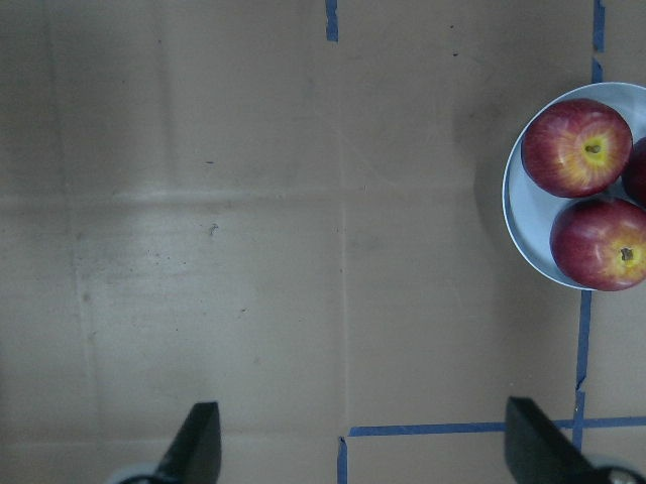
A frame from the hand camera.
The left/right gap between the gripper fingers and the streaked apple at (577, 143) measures 17.6 cm to the right.
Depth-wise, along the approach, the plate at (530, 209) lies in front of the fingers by 26.6 cm.
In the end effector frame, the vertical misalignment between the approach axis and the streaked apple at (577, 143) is 11.2 cm up.
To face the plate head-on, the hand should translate 16.8 cm to the right and 6.1 cm up.
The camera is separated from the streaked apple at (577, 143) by 35.0 cm.
